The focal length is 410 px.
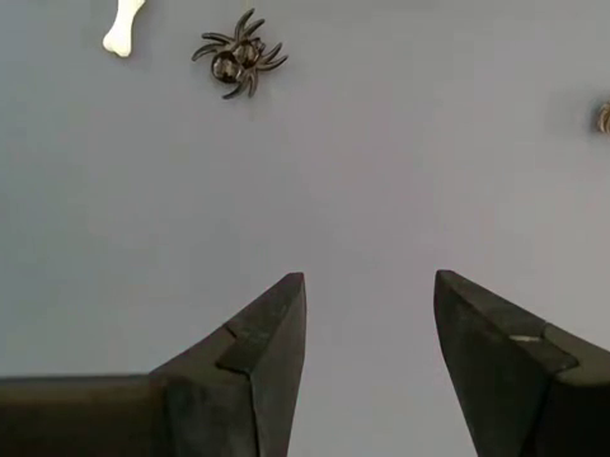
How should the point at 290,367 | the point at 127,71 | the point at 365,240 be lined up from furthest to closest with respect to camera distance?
1. the point at 365,240
2. the point at 127,71
3. the point at 290,367

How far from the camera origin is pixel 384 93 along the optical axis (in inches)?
6.77

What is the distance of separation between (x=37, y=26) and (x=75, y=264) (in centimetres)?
8.6

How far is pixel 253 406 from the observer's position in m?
0.062

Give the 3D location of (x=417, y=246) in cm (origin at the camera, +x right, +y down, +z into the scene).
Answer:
(5.0, 0.8, 18.2)

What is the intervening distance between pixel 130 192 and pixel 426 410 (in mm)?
161

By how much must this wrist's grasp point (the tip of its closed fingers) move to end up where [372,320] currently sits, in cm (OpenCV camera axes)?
(1.3, 2.2, 7.3)

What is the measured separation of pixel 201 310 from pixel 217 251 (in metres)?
0.025

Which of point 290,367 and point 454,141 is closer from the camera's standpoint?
point 290,367

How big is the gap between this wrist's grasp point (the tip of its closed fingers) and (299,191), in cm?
7.3

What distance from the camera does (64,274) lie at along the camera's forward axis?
6.33 inches

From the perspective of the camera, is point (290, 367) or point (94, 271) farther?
point (94, 271)

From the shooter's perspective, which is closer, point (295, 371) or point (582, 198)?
point (295, 371)

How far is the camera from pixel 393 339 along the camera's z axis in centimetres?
18.4

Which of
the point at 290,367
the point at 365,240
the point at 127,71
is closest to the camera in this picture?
the point at 290,367

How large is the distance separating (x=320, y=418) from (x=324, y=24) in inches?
6.56

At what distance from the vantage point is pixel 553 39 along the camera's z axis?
0.181 meters

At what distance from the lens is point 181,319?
0.169m

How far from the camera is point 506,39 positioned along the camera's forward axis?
0.178m

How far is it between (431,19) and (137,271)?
158mm

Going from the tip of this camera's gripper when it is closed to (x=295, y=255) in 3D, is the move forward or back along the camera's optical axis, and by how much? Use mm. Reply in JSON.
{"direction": "forward", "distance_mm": 65}

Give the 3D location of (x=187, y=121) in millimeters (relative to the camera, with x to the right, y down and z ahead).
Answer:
(-45, -41, 161)

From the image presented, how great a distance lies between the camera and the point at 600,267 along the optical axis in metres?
0.198

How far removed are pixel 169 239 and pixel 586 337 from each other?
0.205 metres

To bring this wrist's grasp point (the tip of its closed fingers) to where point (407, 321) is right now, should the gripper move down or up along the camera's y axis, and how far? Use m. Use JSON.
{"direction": "down", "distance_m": 0.023}

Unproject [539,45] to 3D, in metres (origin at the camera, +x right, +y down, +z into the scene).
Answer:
(0.106, -0.083, 0.181)

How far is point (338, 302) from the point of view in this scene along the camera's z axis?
0.585 ft
